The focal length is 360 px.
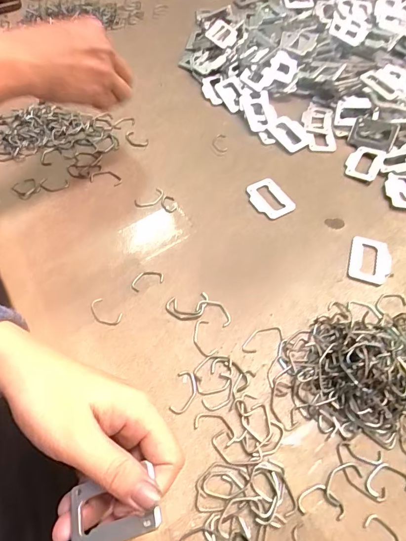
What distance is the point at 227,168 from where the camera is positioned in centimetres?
43.8

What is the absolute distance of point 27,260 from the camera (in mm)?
354

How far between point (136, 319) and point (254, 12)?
614 mm

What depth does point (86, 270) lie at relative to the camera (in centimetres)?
35.0

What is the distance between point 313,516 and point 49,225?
344 mm

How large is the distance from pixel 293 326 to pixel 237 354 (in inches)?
2.25

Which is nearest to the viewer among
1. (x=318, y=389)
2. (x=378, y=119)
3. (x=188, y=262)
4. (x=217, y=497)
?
(x=217, y=497)

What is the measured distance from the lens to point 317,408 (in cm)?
28.9

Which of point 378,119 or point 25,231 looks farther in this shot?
point 378,119

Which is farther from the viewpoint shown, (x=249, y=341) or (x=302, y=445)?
(x=249, y=341)

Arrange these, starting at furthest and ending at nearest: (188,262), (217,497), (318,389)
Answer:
1. (188,262)
2. (318,389)
3. (217,497)

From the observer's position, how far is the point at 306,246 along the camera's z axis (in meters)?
0.38

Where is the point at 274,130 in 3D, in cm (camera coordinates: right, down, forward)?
(9.1, -17.9, 46.5)

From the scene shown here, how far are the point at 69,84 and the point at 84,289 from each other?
18.7 centimetres

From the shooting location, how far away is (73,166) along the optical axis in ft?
1.40

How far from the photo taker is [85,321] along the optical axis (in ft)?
1.07

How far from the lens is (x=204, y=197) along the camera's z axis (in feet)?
1.35

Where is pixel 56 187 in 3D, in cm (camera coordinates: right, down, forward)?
(-16.5, -9.3, 40.9)

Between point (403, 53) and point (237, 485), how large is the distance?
0.64 m

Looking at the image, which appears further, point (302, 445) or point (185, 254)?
point (185, 254)

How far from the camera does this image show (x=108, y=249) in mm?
365

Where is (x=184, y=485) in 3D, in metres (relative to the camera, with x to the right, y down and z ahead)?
(-0.013, 0.154, 0.261)

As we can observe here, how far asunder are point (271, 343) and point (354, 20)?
553 millimetres
